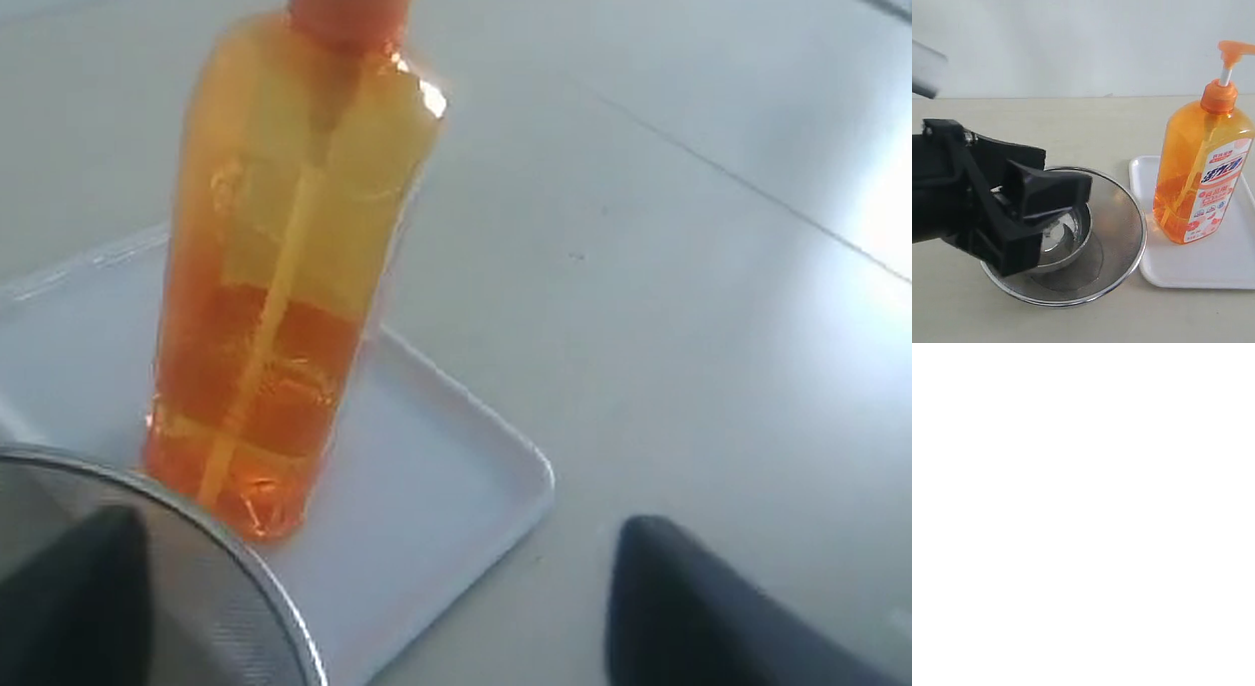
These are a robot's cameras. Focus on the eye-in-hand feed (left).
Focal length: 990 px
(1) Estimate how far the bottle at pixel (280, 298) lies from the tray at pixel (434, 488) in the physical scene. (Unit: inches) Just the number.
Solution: 6.8
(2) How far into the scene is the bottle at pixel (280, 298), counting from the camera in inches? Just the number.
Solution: 12.9
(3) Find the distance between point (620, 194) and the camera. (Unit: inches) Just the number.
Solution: 28.6
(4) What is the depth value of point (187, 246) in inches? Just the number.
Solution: 12.8
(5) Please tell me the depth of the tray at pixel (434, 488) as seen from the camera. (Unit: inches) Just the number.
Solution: 18.6
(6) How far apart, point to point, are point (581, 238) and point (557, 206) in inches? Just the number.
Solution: 1.5
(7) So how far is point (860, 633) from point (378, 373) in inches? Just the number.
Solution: 10.2
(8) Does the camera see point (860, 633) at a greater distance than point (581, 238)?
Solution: no
